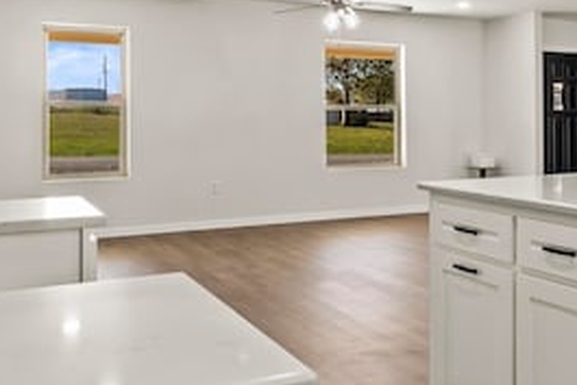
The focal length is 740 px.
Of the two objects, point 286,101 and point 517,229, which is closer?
point 517,229

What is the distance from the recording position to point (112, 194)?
7583mm

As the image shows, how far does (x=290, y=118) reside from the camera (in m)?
8.27

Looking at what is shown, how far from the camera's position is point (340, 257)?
20.7 ft

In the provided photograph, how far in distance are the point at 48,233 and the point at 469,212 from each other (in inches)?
53.4

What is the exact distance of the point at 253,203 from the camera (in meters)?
8.19

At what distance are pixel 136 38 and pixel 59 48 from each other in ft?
2.36

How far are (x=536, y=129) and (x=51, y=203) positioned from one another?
7.18m

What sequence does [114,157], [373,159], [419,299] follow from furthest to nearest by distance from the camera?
[373,159] → [114,157] → [419,299]

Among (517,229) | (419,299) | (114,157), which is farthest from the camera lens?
(114,157)

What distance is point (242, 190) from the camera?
8.13 m

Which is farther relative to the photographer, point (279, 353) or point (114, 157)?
point (114, 157)

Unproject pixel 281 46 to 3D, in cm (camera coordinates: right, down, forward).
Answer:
(-6, -163, 816)

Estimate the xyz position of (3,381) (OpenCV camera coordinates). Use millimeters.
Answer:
(-323, 212, 927)

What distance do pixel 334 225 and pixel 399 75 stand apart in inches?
84.5

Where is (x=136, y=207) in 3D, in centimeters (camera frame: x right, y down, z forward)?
(-150, 12, 771)

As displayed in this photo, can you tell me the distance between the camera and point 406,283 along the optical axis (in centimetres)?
530

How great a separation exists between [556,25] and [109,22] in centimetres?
561

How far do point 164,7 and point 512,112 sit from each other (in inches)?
172

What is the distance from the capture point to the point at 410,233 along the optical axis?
7.42m

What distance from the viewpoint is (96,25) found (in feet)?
24.3

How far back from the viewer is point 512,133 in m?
8.93

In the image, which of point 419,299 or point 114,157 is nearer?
point 419,299
